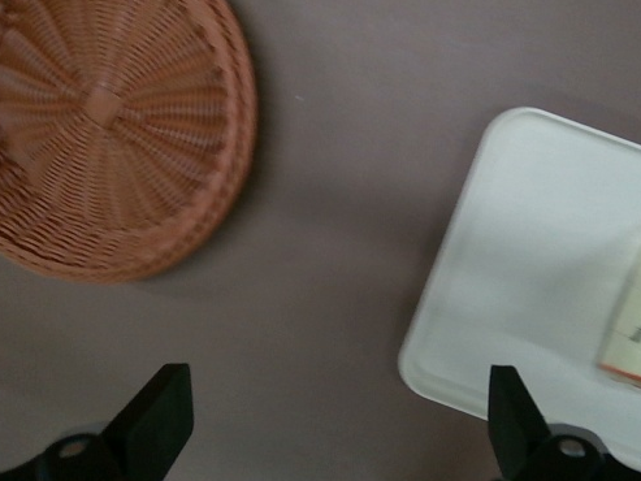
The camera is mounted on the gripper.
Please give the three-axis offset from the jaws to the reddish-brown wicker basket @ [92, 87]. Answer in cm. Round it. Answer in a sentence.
The fingertips will meet the reddish-brown wicker basket after a gripper-frame move of 23 cm left, 11 cm up and 29 cm forward.
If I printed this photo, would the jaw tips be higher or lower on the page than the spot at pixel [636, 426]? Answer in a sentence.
The jaw tips are higher in the photo.
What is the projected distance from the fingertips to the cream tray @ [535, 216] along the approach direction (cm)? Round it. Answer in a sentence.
The remaining forward travel before the fingers are even with the cream tray is 25 cm.
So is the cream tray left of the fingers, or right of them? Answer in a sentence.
In the photo, the cream tray is found to the right of the gripper.
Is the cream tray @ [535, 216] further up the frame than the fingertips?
Yes.
